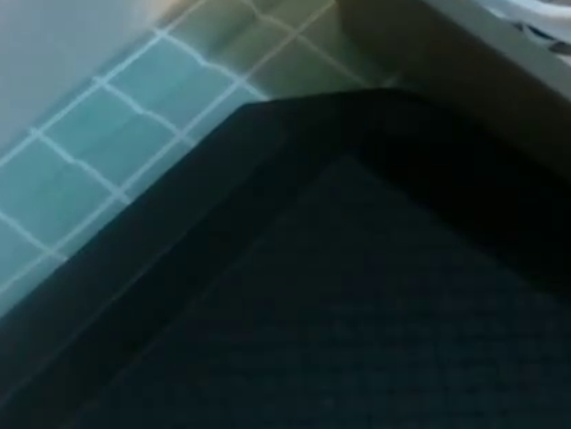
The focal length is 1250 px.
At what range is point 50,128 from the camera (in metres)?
0.53

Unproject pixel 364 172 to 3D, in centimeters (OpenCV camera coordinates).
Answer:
(3.3, -1.8, 52.9)

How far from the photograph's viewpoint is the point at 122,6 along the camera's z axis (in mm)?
522

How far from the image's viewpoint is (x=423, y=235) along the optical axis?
0.51 meters

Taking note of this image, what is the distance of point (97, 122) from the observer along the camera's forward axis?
0.53 meters

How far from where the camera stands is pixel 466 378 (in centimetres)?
48.0

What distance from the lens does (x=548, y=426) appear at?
0.47 m

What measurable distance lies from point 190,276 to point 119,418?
6.2 cm

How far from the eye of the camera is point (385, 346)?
1.591 feet

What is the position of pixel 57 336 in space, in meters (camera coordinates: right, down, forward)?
(-0.082, 0.044, 0.449)

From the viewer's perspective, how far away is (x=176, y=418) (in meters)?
0.46

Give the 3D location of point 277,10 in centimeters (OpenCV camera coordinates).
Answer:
(-0.4, -9.3, 57.3)

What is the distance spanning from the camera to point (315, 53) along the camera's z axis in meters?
0.56

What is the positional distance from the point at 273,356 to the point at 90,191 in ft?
0.34
